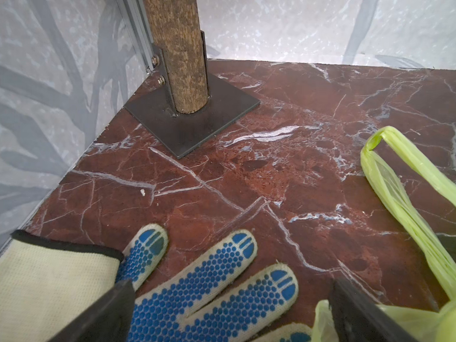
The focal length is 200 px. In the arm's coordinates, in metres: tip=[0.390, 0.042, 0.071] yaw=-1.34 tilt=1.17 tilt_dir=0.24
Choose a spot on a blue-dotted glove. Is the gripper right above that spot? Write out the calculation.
Blue-dotted glove: at (178, 325)
Spot straight below the gripper: (234, 309)
Offset right in the picture ≈ -0.039 m
Offset up in the picture ≈ -0.008 m
Picture right, in the arm's axes = (cos(yaw), sin(yaw)) = (cos(-1.34), sin(-1.34)) = (0.229, -0.973)
Picture up, in the arm's axes = (-sin(yaw), cos(yaw)) = (0.973, 0.229)
Move = offset right × picture right + offset up × picture up = -0.039 × (0.229, -0.973) + (-0.008) × (0.973, 0.229) = (-0.017, 0.036) m
Goal = tip + move = (0.390, 0.042) + (-0.017, 0.036) = (0.373, 0.078) m
Length of the move = √((-0.017)² + 0.036²) = 0.040 m
Lined up (within 0.02 m)? 0.040 ≥ 0.02, so no
